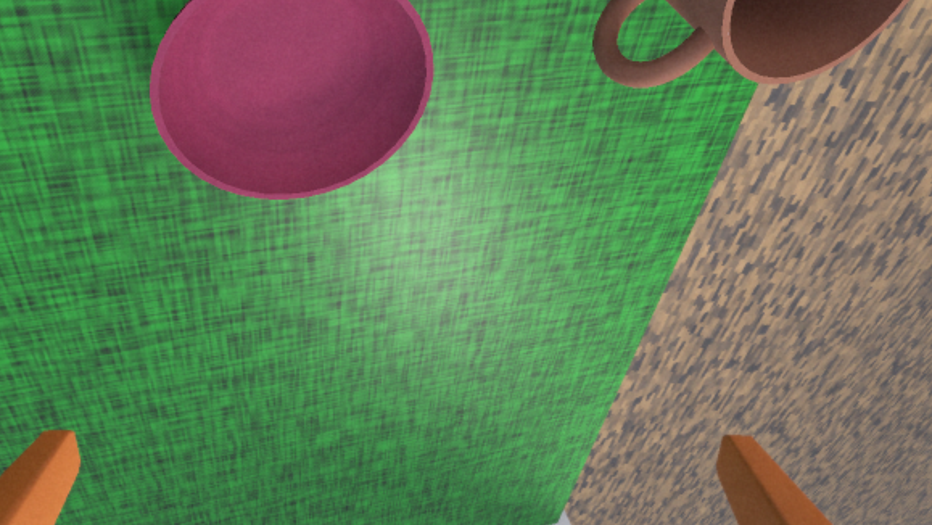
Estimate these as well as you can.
<question>Figure out the distance from the fingertips to the bowl near [290, 78]. Report lengths in inches. Number only.</question>
<answer>9.1</answer>
<question>If we only count the gripper's forward direction, how far is point [469, 182] from the fingertips (inches)? Number only.</question>
<answer>11.0</answer>
<question>From where this photo was taken, how far away is point [247, 37] (inches)? Number only.</question>
<answer>12.3</answer>
<question>how far left right up down to get on point [247, 37]
Report lengths in inches.</question>
<answer>left 2.4, then up 0.7</answer>
<question>Give the lateral move that would center the gripper on point [469, 182]. Report lengths in inches.</question>
<answer>right 1.2</answer>
